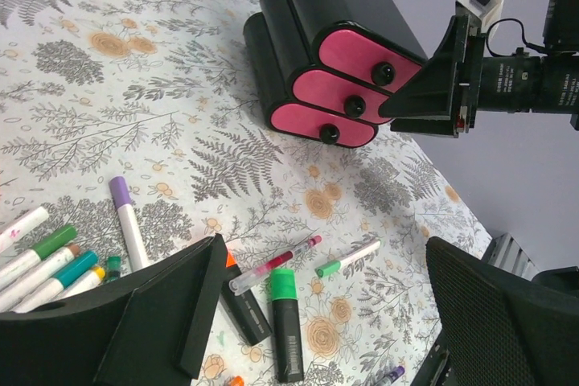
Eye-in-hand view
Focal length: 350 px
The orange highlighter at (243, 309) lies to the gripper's left.
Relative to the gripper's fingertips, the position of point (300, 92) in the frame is higher.
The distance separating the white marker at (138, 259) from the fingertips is 8.2 inches.
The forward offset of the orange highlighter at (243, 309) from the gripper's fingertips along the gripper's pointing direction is 1.6 inches.
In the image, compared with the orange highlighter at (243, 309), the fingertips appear higher.
